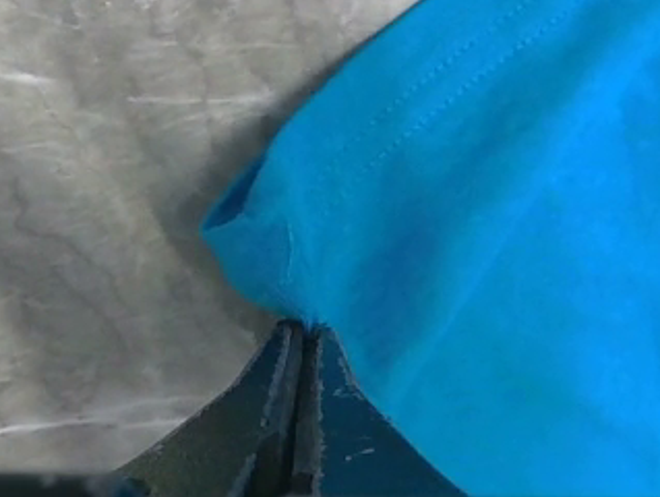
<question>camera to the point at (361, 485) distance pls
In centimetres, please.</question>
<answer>7.8 centimetres</answer>
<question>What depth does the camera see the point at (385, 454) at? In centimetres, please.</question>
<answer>8.7 centimetres</answer>
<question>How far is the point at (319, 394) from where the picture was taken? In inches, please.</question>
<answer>4.2 inches</answer>
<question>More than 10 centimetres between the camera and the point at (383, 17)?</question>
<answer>Yes</answer>
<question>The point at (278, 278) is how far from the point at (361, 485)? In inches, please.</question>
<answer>3.6 inches</answer>
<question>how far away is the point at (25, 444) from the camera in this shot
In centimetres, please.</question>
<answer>16.0 centimetres</answer>
